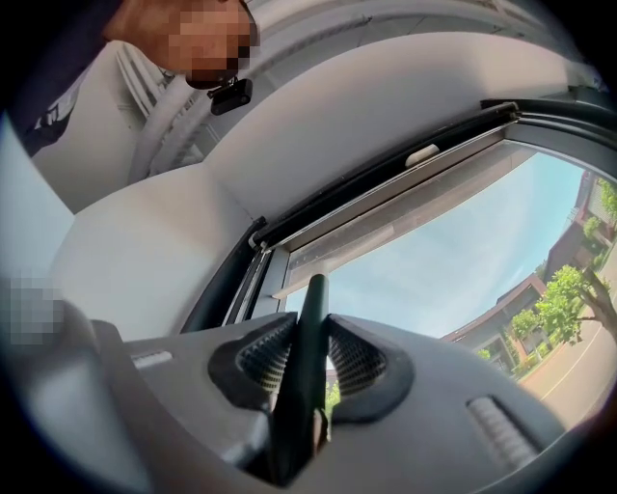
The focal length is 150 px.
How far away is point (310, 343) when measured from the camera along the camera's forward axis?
3.54 inches

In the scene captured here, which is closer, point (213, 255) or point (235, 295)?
point (235, 295)

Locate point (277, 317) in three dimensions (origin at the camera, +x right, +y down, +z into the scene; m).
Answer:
(-0.023, 0.052, 0.095)

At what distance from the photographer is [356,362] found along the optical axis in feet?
0.228

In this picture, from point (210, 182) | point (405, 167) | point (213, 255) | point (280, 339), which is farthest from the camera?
point (210, 182)

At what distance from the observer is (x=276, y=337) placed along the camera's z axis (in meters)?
0.078

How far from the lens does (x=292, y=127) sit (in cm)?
30.1

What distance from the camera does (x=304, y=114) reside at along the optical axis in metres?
0.282

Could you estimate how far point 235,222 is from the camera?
37.7 cm

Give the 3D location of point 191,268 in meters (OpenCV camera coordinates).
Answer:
(-0.212, 0.045, 0.218)

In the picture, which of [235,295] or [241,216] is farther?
[241,216]

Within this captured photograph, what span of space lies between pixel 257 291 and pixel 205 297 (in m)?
0.087

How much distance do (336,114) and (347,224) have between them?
27.1 centimetres

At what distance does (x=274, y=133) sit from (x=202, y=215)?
26.1 cm

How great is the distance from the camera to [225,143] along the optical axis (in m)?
0.316

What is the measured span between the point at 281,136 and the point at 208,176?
0.748ft

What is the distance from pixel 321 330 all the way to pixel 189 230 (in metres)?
0.302

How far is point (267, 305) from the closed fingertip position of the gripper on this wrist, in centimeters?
15.7

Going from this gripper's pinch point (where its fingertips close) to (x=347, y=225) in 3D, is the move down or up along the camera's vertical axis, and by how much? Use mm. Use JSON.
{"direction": "up", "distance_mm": 98}

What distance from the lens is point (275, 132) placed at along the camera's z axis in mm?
307

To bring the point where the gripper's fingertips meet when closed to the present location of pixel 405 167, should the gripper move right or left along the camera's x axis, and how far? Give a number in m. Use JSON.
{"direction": "right", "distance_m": 0.172}

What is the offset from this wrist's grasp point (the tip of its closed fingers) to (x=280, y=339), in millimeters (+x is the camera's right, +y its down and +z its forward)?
(-12, 7, -25)

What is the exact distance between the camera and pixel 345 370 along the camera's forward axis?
0.077 meters

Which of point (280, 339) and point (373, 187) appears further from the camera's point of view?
point (373, 187)

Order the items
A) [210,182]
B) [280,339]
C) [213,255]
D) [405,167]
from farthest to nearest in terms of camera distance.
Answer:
[210,182] → [213,255] → [405,167] → [280,339]

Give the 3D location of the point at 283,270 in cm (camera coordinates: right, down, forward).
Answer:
(-6.0, 6.2, 33.3)

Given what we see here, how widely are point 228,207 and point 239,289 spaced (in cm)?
25.8
